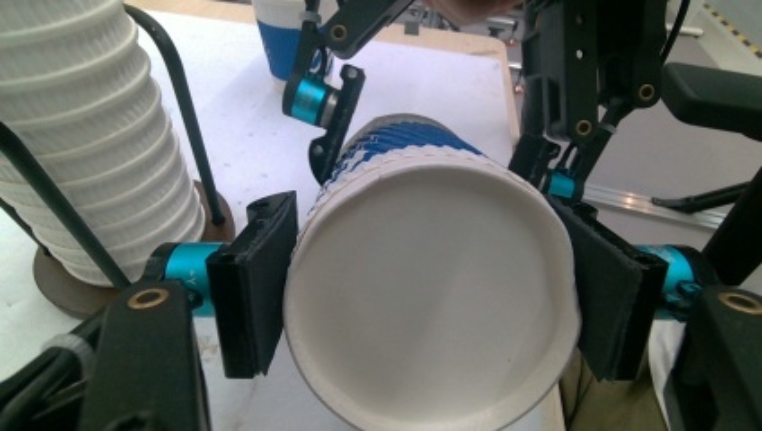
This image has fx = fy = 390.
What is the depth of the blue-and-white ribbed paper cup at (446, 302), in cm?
8.2
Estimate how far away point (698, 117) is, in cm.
31.1
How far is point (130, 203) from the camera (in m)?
0.18
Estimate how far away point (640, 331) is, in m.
0.07
